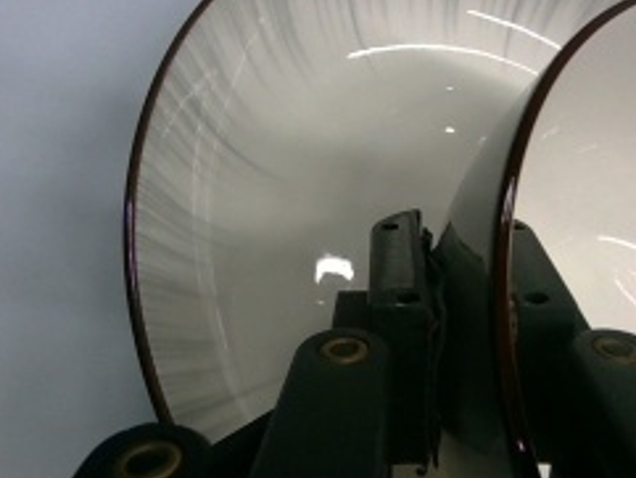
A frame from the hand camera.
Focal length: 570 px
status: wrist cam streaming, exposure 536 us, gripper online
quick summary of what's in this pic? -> A close-up of two glossy off-white dishes with dark brown rims, with dark gripper fingers in front at the bottom, against a plain bluish-grey surface.
Report the depth value at the point at 270,151. In inches, please. -> 5.1 in
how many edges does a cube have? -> 12
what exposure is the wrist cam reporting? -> 536 us
Which is nearer to the camera, would you say: the spot at pixel 323,365 or the spot at pixel 426,212? -> the spot at pixel 323,365
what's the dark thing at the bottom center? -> A gripper finger
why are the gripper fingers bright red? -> They aren't, they're very dark, nearly black
